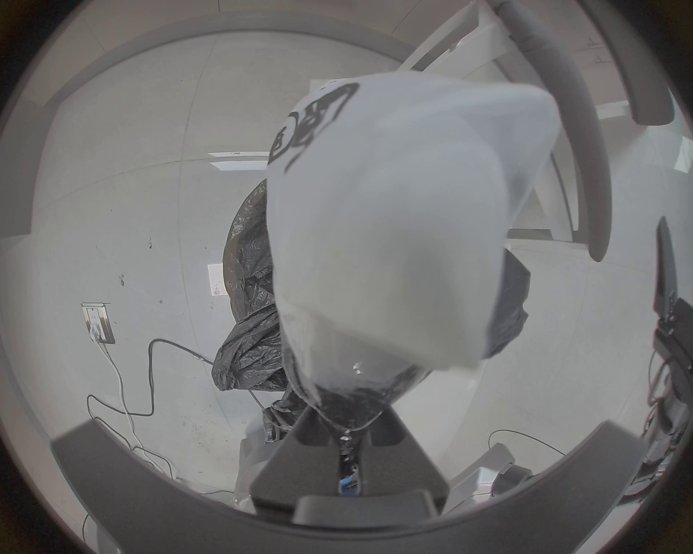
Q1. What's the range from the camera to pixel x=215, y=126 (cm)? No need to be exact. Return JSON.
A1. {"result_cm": 29}

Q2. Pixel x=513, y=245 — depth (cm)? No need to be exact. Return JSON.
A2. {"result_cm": 72}

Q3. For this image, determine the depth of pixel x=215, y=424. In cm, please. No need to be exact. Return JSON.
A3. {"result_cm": 42}

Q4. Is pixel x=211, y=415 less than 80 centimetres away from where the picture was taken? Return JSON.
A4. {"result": true}

